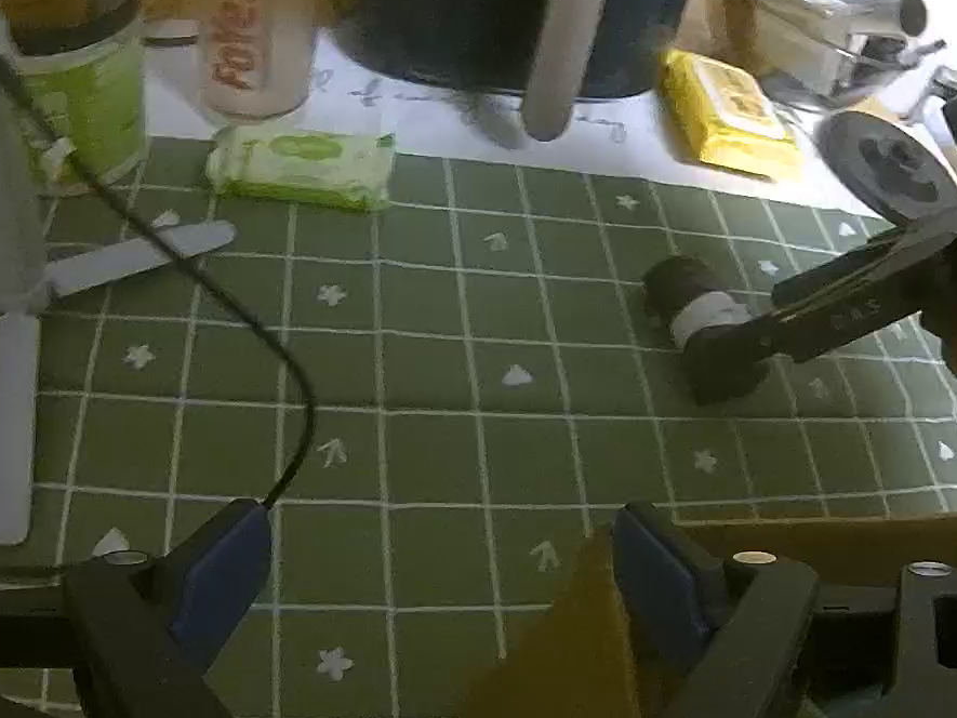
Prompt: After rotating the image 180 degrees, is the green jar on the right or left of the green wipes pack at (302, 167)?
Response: right

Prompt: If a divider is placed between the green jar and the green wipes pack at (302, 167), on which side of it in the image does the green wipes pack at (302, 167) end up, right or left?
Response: right

